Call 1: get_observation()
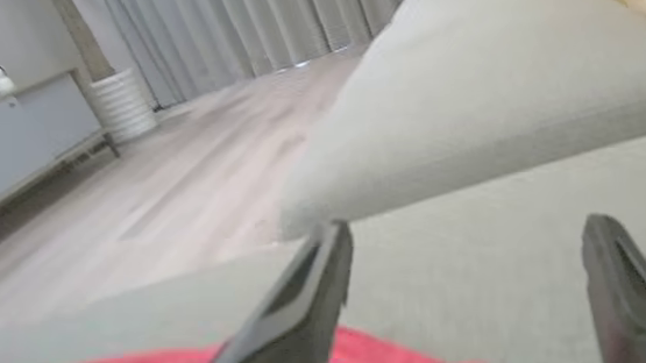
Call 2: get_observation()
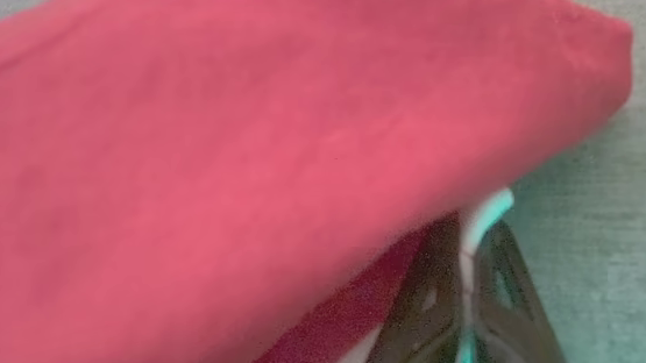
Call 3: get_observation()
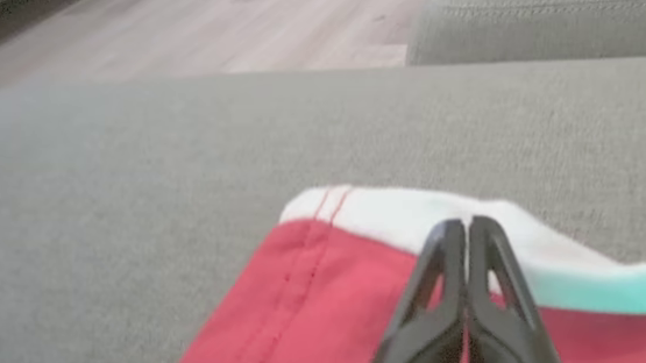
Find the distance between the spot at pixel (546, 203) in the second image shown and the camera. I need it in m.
Estimated at 0.10 m.
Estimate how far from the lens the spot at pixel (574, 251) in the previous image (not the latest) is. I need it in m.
0.10 m, roughly.
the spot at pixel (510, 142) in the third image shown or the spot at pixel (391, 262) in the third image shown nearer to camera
Should be the spot at pixel (391, 262) in the third image shown.
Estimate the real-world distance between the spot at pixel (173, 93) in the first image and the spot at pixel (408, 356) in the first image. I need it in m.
They're about 4.17 m apart.
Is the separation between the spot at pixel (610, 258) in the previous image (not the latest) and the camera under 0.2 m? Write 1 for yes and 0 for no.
1
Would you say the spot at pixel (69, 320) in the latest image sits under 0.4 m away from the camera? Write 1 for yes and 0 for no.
1
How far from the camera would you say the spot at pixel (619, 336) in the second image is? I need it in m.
Its depth is about 0.09 m.
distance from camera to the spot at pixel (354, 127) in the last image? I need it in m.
It's 0.27 m away.
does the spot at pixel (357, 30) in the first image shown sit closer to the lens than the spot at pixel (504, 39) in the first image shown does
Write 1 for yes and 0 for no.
0
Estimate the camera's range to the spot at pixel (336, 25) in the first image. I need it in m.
Depth: 3.80 m.
